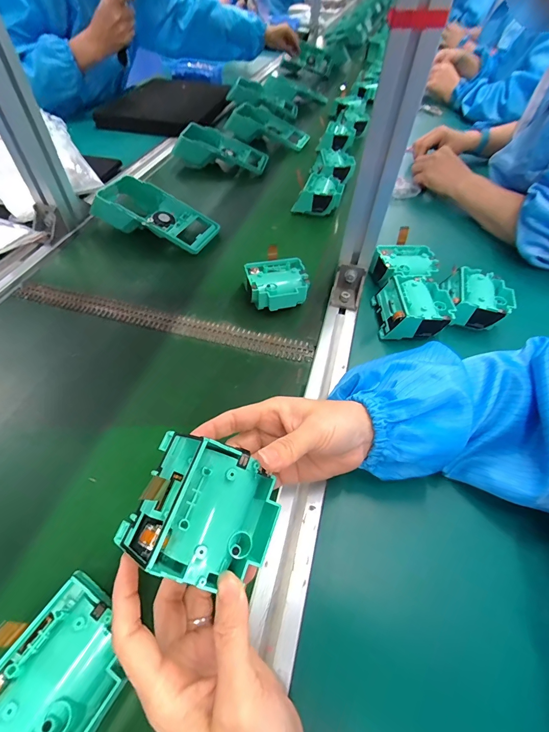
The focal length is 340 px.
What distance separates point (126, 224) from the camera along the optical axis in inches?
19.99

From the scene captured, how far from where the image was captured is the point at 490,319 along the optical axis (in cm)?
39.7

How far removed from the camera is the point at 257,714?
149mm

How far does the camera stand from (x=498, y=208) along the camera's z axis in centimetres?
56.4

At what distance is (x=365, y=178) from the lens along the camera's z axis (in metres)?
0.36

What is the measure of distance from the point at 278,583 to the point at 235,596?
0.08m

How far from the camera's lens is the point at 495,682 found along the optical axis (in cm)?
36.8

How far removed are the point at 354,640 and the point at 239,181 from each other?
2.530ft

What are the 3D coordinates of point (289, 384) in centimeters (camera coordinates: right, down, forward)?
(1.6, 2.0, 36.3)

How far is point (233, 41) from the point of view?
113.4 cm

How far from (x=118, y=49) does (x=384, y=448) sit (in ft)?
3.48

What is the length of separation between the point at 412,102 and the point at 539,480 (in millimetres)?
341

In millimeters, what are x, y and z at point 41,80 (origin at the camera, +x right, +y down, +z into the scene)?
(-531, -650, 769)

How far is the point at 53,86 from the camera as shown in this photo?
784 millimetres

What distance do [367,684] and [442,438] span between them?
33.6 centimetres

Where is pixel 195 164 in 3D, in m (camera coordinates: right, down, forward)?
(-0.162, -0.411, 0.688)

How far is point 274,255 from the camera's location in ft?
1.42

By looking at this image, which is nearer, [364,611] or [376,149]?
[376,149]

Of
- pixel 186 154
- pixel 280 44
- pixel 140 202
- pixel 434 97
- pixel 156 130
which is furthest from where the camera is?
pixel 280 44

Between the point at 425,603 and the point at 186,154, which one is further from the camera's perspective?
the point at 186,154

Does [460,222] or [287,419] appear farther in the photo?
[460,222]

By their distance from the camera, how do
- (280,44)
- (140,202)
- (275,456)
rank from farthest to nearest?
(280,44) > (140,202) > (275,456)

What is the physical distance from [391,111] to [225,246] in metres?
0.30
